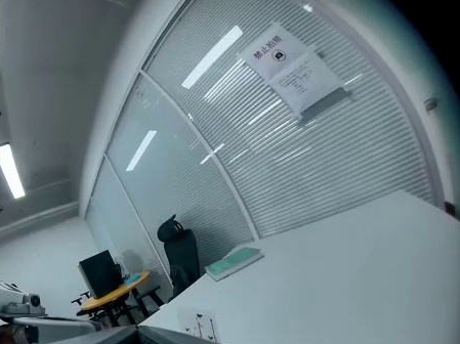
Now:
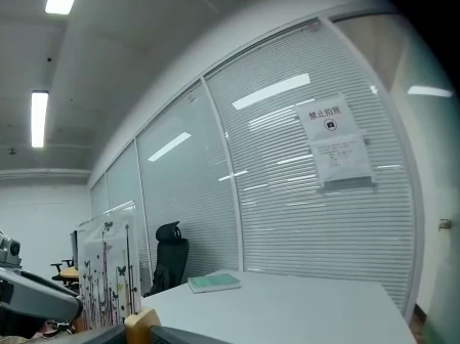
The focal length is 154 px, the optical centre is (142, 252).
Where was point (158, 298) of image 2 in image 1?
[180, 299]
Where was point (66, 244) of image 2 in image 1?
[78, 277]
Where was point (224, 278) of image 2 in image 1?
[243, 254]
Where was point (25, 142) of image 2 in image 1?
[7, 197]
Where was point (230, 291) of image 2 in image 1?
[253, 264]
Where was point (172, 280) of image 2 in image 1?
[190, 275]
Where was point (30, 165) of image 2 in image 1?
[20, 216]
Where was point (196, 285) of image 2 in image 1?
[216, 271]
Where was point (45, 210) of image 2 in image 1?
[49, 253]
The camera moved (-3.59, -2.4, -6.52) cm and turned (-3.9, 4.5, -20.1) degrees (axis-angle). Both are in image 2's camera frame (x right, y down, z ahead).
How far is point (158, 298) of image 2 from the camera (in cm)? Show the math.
Match in image 1: (180, 299)
Lens distortion: small
Without the rotation = (180, 299) rotated by (3.9, -4.5, 20.1) degrees = (151, 295)
Disparity in x = 151 - 158 = -7 px, too small to triangulate
Estimated depth ≈ 74.5 cm
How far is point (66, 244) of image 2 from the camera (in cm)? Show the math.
Match in image 1: (78, 277)
Lens distortion: too large to triangulate
Estimated depth ≈ 364.6 cm
